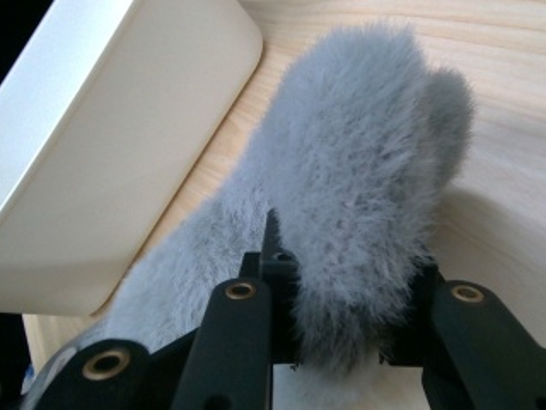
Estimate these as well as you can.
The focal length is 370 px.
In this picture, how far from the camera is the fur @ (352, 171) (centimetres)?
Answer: 7.6 centimetres
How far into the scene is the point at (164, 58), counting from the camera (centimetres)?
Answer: 22.3 centimetres
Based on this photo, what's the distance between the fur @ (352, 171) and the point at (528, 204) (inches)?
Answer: 3.9 inches
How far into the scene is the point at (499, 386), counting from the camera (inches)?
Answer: 1.8 inches
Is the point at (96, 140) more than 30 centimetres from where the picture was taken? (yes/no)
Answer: No
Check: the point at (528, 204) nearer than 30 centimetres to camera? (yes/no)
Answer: Yes
